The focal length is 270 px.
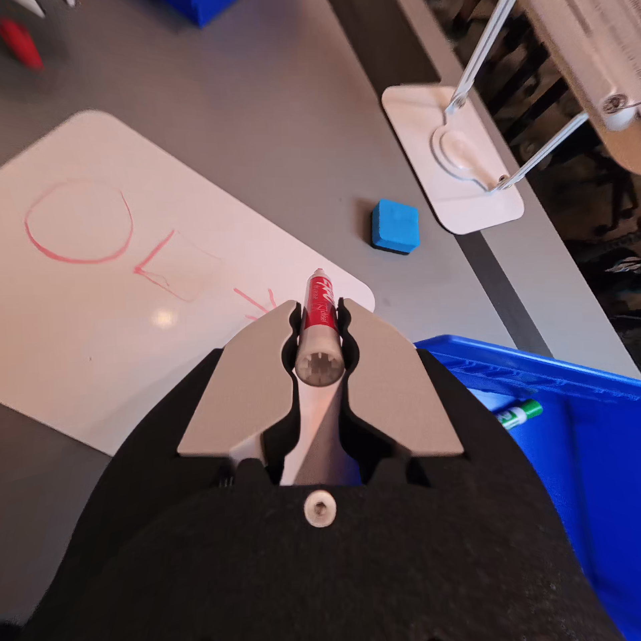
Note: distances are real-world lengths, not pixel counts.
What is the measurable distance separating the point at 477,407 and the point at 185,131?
1.106 ft

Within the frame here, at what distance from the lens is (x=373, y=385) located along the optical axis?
80 millimetres

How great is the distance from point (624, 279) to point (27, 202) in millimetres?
2070

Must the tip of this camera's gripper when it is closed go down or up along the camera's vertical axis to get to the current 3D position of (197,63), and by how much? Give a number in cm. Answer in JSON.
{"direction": "up", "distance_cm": 26.9}

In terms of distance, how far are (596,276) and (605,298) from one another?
223 millimetres

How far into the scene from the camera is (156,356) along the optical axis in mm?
212

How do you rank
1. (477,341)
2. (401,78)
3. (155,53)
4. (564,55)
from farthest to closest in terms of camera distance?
(401,78) > (155,53) > (564,55) > (477,341)

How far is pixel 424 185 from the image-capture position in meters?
0.342

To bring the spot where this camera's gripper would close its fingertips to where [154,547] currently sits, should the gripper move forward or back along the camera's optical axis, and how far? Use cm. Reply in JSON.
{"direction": "back", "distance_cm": 9.9}

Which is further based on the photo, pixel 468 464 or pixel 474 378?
pixel 474 378

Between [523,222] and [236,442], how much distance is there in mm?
483

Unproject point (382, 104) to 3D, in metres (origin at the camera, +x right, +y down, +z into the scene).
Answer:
(0.082, -0.286, 0.356)

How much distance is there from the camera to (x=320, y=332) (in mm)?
106

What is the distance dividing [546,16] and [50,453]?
49.8 cm

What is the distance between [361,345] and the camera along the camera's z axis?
96mm

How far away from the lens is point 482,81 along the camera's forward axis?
1755mm

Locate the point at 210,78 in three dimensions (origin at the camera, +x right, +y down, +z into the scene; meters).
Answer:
(-0.119, -0.262, 0.291)

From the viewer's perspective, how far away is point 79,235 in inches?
8.52

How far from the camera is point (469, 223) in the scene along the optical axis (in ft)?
1.149

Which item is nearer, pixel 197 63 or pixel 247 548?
pixel 247 548

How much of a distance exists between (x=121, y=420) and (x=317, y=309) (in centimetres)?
17.7

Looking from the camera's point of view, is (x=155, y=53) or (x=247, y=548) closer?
(x=247, y=548)

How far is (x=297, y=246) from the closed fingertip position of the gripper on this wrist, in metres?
0.147

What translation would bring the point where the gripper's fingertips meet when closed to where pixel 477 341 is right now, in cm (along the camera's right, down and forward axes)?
(10.4, 2.2, 3.4)

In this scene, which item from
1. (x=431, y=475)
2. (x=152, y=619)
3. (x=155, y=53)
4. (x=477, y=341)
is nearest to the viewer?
(x=152, y=619)

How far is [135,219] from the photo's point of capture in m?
0.232

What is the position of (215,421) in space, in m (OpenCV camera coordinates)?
(-0.027, 0.026, 0.070)
